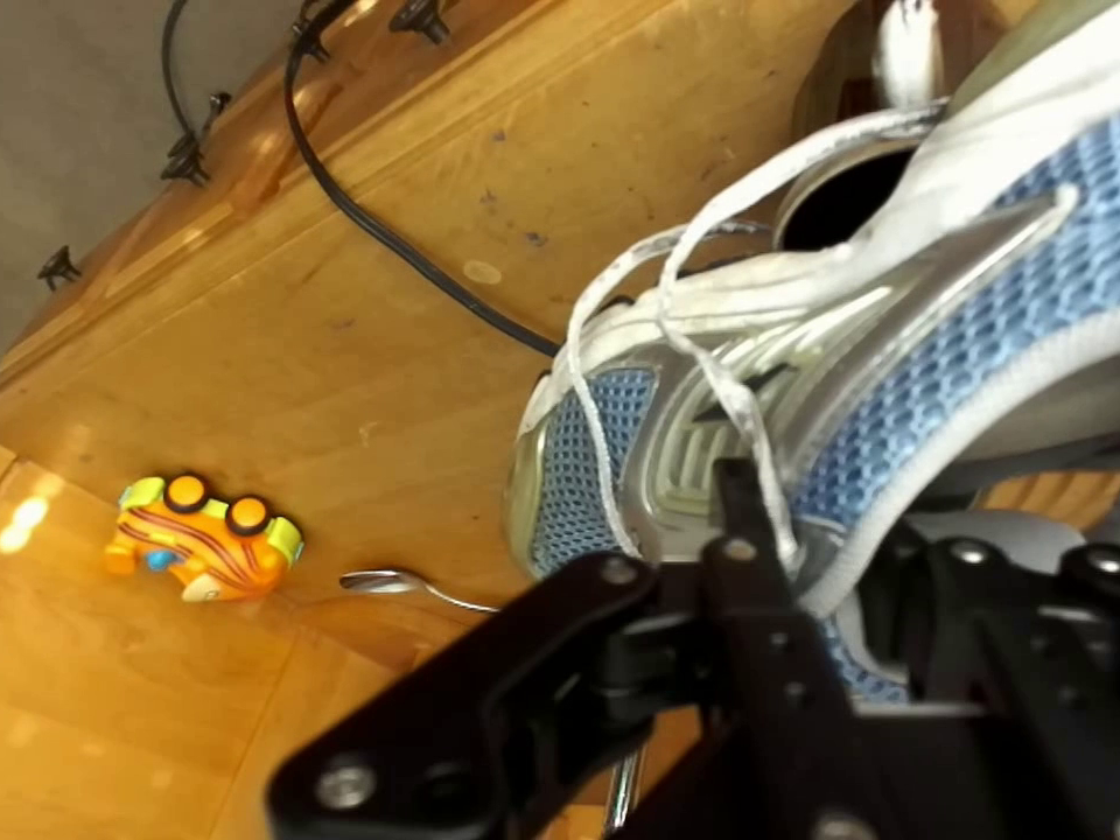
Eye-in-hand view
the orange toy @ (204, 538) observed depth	594 mm.
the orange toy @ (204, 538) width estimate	76 mm.
